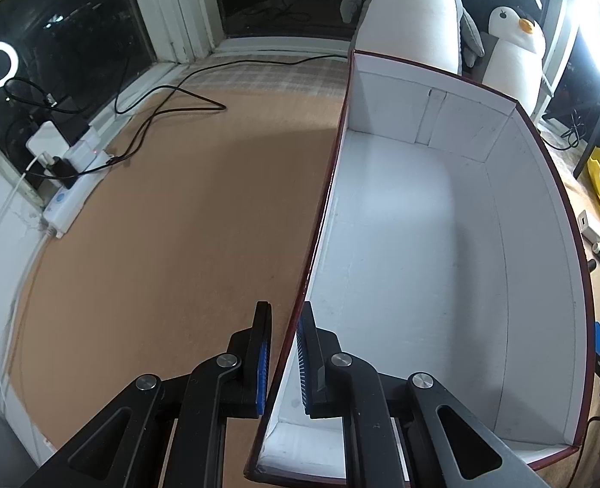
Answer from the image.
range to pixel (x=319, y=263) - 0.209 m
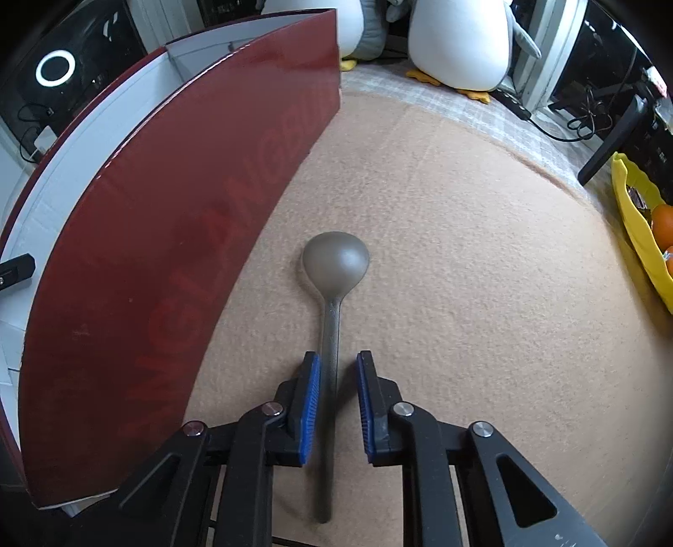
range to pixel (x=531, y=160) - 0.177 m
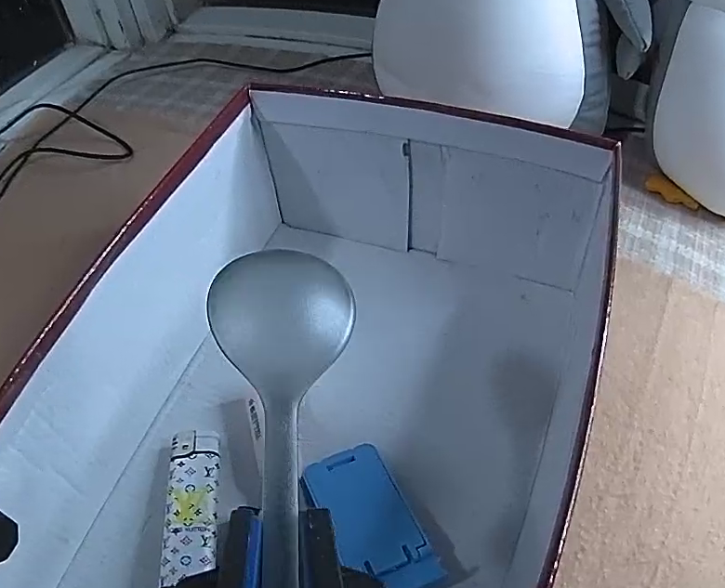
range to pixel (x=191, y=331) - 0.293 m
